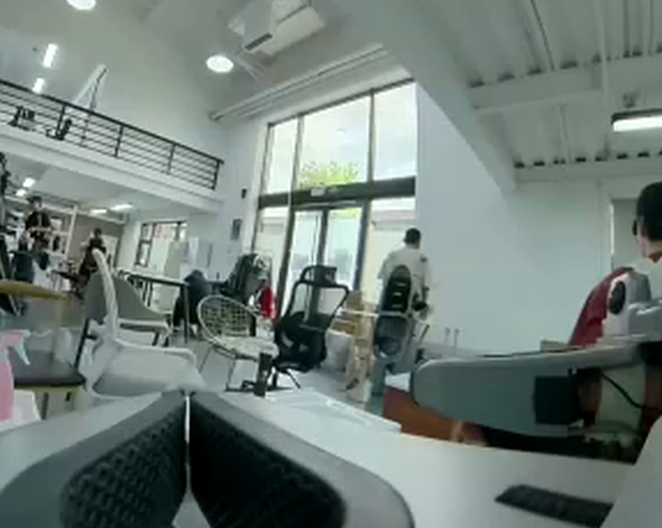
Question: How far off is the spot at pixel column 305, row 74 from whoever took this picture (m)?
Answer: 5.63

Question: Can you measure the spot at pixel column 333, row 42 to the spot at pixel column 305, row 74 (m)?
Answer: 0.71

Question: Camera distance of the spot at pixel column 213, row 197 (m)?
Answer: 6.96

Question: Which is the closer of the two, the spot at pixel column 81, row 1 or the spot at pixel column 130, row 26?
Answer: spot at pixel column 81, row 1

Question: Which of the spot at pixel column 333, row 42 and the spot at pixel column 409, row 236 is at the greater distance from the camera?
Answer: spot at pixel column 333, row 42

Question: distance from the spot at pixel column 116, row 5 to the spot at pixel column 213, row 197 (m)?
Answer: 4.25

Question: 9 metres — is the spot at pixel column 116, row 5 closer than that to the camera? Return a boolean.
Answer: true

